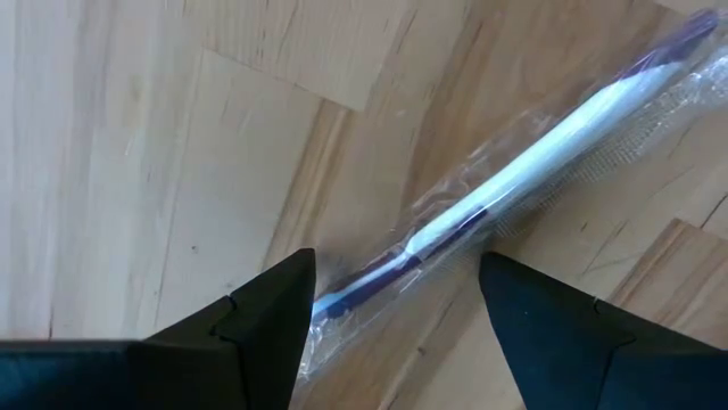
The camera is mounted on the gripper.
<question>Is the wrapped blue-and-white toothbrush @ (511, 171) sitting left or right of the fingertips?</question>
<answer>Right, judging by the image.</answer>
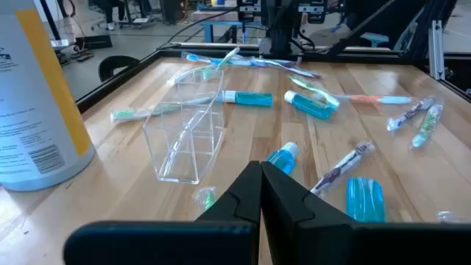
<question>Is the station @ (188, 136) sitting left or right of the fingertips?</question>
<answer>Left, judging by the image.</answer>
